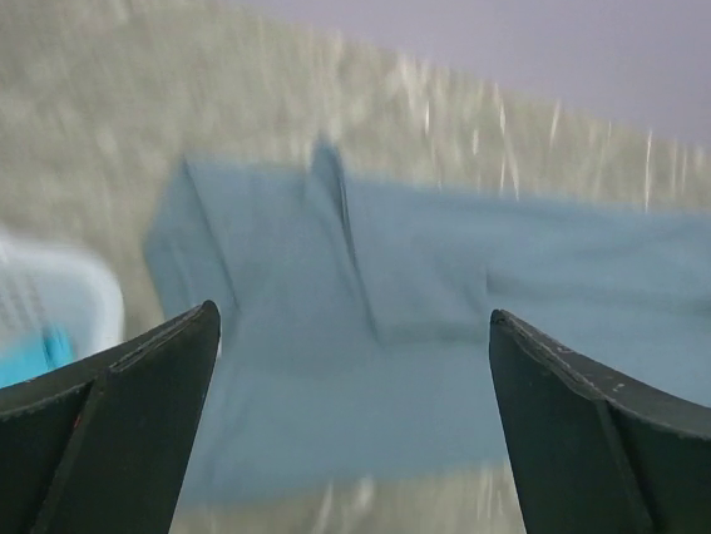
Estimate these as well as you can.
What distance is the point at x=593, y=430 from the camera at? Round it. 0.08 m
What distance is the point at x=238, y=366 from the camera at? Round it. 0.38 m
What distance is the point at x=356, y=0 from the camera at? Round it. 0.48 m
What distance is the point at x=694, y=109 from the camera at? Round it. 0.60 m
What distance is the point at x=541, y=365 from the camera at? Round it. 0.10 m
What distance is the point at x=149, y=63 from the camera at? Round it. 0.44 m
